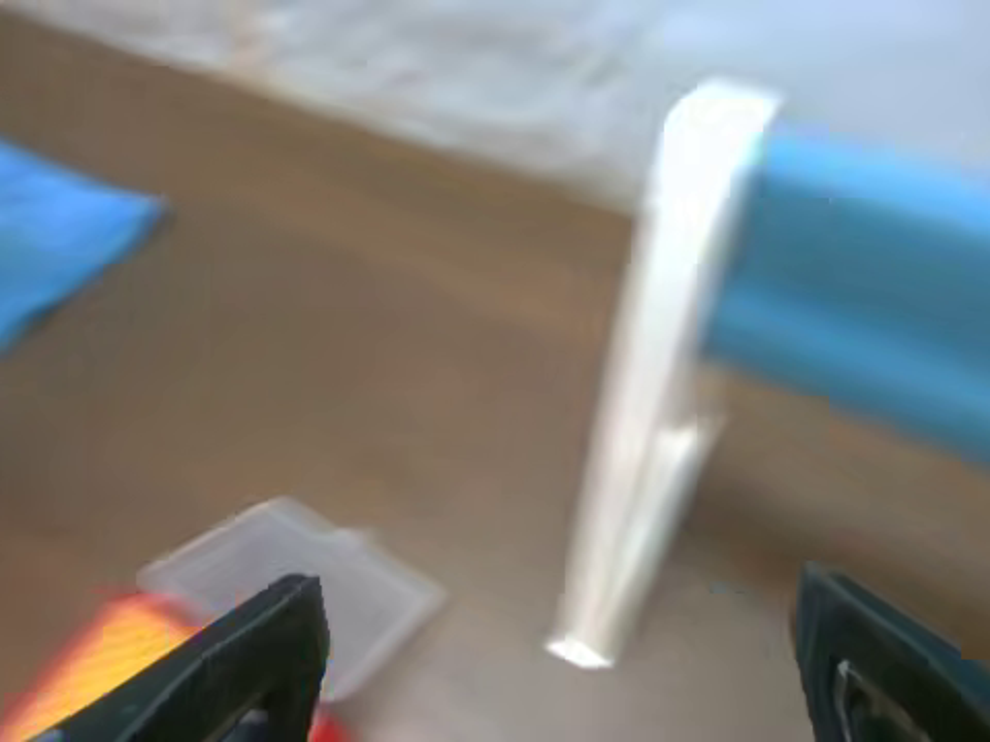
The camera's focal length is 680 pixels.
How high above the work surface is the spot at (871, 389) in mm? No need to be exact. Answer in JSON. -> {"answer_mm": 216}
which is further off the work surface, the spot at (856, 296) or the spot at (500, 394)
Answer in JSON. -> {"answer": "spot at (856, 296)"}
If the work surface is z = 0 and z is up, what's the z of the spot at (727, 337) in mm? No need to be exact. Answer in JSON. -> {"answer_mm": 219}
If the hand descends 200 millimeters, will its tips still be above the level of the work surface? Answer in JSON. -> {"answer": true}
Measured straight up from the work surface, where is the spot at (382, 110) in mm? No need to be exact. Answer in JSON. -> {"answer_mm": 18}
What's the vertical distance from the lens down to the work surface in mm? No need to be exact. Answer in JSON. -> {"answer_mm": 377}
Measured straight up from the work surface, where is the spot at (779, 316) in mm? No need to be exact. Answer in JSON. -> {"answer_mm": 230}
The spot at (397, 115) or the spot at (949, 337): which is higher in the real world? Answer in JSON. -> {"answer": "spot at (949, 337)"}
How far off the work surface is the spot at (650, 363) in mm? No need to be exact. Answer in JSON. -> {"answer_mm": 205}
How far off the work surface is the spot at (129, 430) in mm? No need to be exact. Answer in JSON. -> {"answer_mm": 0}
